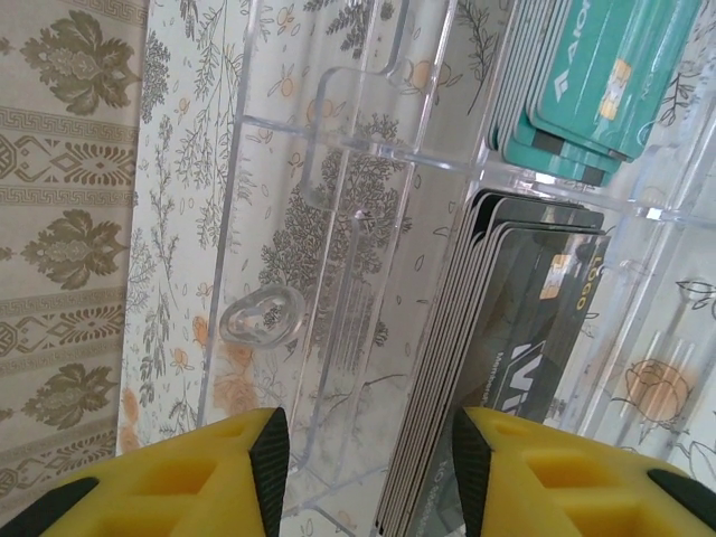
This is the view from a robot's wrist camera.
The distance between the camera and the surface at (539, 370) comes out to 11.1 cm.
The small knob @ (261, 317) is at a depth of 24.9 cm.
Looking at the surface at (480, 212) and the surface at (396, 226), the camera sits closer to the surface at (480, 212).
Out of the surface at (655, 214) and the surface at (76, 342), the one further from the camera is the surface at (76, 342).
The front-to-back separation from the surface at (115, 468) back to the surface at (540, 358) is 4.1 cm.
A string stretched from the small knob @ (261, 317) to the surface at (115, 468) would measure 18.3 cm.
